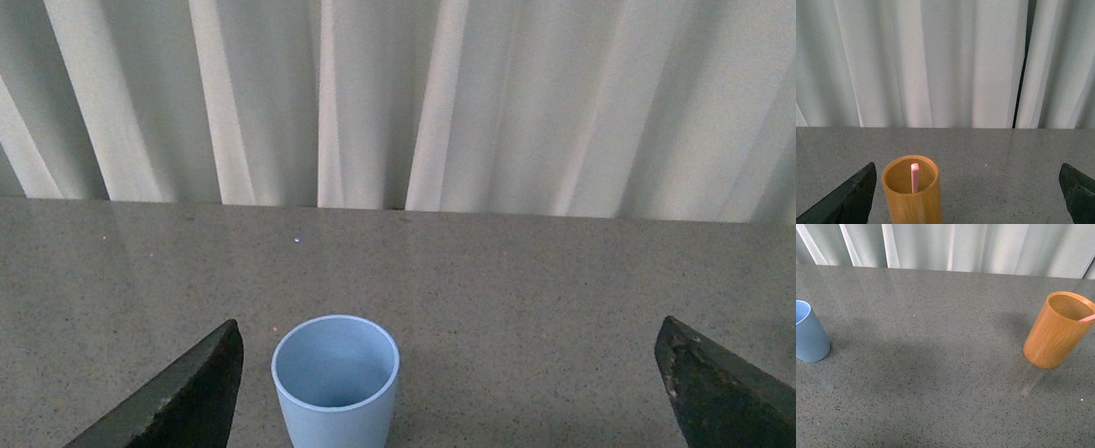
Prompt: Camera-to-spot at pixel x=907, y=46 range? (in mm)
Response: around 542 mm

Prompt: Camera-to-chopstick seen at x=915, y=178 range? (in mm)
Response: around 237 mm

Prompt: Camera-to-holder seen at x=912, y=203 range? (in mm)
Response: around 287 mm

Prompt: Camera-to-spot at pixel x=904, y=209 range? (in mm)
Response: around 292 mm

Prompt: Camera-to-spot at pixel x=889, y=221 range? (in mm)
Response: around 385 mm

